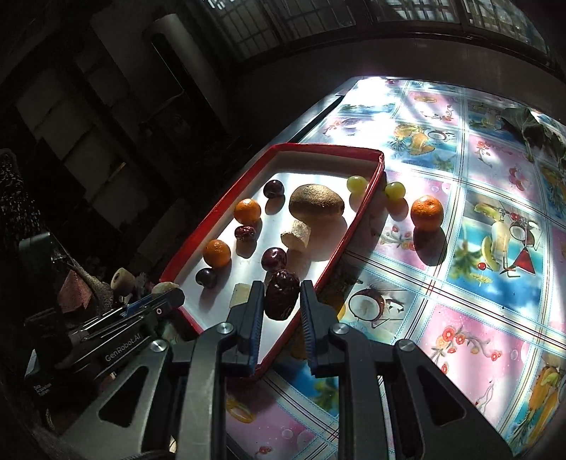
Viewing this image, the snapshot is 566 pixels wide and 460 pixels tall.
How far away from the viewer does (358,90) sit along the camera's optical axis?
1.474ft

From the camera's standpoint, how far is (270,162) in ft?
1.210

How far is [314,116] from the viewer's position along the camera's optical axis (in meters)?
0.439

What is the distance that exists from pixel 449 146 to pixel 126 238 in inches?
82.75

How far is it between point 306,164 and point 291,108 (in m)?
1.478

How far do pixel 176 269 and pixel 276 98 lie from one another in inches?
66.12

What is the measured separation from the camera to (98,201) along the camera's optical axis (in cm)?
138.6

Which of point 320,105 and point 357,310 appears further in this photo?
point 320,105

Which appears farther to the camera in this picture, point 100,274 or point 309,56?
point 100,274

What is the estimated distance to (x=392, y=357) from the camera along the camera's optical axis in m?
0.065

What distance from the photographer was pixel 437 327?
0.133 m

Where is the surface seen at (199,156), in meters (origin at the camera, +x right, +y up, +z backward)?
(-0.622, 0.593, -1.521)

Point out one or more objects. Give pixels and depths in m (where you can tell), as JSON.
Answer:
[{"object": "kiwi", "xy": [316, 202], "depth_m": 0.226}, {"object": "grape", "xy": [394, 190], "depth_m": 0.217}, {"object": "glossy fruit-print cloth", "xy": [495, 248]}, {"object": "dark red date", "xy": [281, 294], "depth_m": 0.117}, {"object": "red-rimmed white tray", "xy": [371, 184], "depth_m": 0.219}]

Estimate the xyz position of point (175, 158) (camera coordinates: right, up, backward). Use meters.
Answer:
(-0.819, 0.587, -1.494)

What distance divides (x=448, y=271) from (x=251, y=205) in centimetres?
24.3

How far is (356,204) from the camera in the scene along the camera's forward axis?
9.73 inches

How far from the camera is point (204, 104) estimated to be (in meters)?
1.477

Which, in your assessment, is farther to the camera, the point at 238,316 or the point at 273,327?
the point at 273,327
